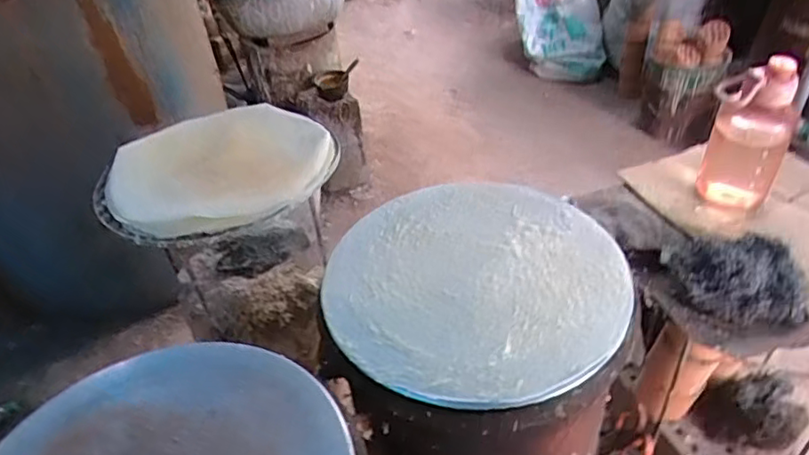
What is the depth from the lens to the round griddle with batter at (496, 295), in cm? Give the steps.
Edge pixels: (321, 295), (634, 295)
Physical span across the view ~ 38.5 cm
Span in the image = 634 - 321 = 313 px
Focal length ~ 600 px
Depth = focal length * physical span / span in the image = 600 * 38.5 / 313 = 73.8 cm
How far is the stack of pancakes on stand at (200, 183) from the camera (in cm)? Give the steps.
Edge pixels: (94, 213), (335, 139)
Physical span across the view ~ 40.1 cm
Span in the image = sqrt((335 - 94)**2 + (213 - 139)**2) = 252 px
Depth = focal length * physical span / span in the image = 600 * 40.1 / 252 = 95.5 cm
